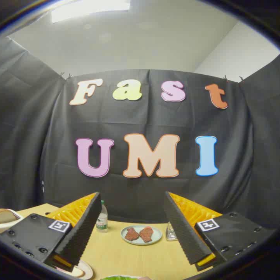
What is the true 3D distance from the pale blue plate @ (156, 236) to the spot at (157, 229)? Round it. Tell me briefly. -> roughly 5 cm
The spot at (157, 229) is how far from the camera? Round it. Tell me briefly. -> It's 49 cm away.
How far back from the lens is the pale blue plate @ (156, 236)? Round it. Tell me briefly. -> Approximately 44 cm.
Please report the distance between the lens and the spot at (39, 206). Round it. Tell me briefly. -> Estimated at 54 cm.
